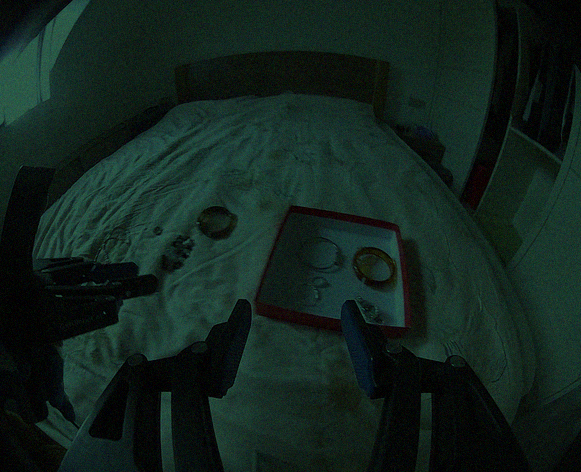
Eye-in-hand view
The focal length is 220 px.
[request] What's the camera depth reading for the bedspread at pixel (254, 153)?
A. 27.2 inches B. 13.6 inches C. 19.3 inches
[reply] A.
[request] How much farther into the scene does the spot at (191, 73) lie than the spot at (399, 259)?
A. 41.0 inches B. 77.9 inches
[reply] A.
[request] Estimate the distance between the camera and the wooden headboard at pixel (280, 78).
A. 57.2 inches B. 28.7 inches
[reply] A.
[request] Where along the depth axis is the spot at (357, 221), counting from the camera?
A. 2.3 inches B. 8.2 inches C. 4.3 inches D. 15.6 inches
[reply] D.
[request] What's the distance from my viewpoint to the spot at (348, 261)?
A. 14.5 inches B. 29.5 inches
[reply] A.
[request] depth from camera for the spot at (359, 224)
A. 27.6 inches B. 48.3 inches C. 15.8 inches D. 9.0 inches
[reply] C.
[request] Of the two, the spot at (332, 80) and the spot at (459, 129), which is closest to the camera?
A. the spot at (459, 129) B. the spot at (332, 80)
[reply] A.
